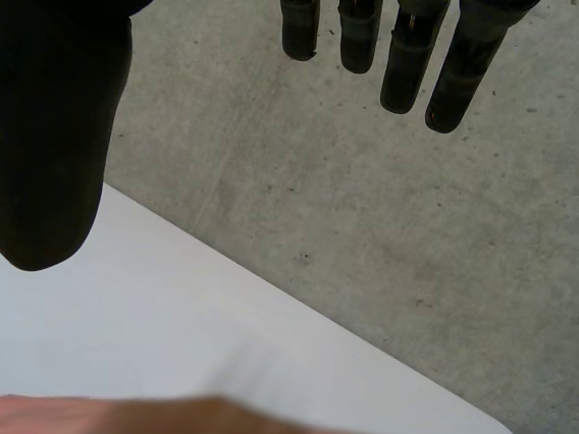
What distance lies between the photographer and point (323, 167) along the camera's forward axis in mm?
676

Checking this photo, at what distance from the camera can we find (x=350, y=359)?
24.92 inches

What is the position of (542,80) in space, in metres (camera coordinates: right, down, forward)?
(0.366, -0.197, 0.577)

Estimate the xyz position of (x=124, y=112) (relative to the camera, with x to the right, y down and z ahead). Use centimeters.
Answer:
(-31.5, -20.0, 75.5)

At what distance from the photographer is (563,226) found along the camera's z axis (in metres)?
0.60

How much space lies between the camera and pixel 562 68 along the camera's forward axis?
56.9 centimetres

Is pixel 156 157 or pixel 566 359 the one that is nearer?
pixel 566 359

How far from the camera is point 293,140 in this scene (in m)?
0.68

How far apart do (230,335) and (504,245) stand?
1.424 ft

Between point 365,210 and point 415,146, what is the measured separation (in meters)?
0.13

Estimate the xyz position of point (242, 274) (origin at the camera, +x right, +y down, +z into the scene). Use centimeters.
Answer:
(-8.3, 10.0, 70.1)

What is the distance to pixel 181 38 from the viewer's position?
0.70 m

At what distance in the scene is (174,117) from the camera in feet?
2.40

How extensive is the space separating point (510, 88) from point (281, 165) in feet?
1.21

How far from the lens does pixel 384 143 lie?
2.117ft

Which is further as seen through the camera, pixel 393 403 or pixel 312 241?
pixel 312 241

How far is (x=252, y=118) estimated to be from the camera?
0.69 m

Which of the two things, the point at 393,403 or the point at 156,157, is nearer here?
the point at 393,403

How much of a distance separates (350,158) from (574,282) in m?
0.39

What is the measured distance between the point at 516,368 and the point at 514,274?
0.15 m

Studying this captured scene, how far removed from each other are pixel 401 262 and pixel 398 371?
17.8 cm
